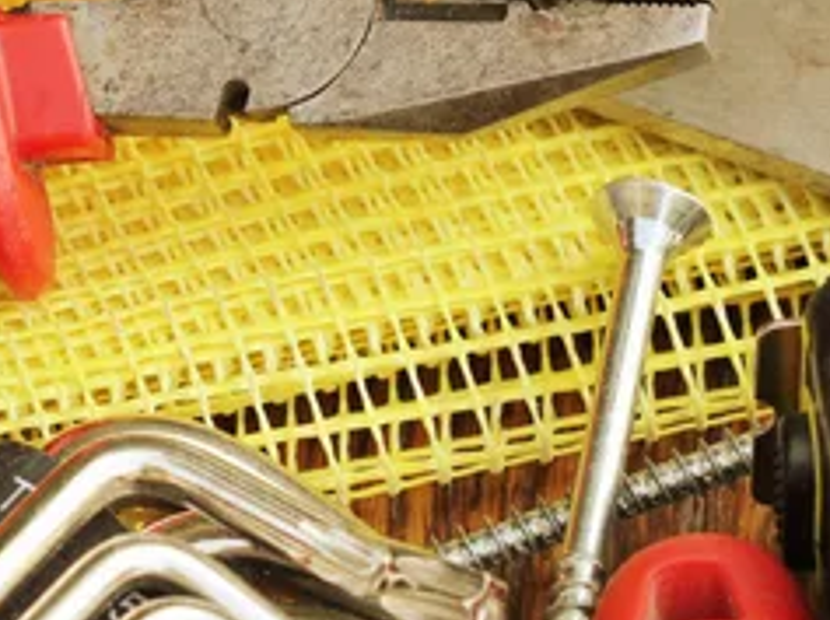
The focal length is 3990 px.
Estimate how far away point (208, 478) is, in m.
0.355
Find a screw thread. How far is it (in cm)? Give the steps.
Position in the image: (625, 502)
Edges: (446, 558), (751, 453)
Span in pixels = sqrt((751 - 446)**2 + (558 - 453)**2) = 323 px
Real span ~ 3.1 cm
Depth = focal length * real span / span in pixels = 3990 * 3.1 / 323 = 38.3 cm
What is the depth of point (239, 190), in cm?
39.7
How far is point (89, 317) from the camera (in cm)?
38.6
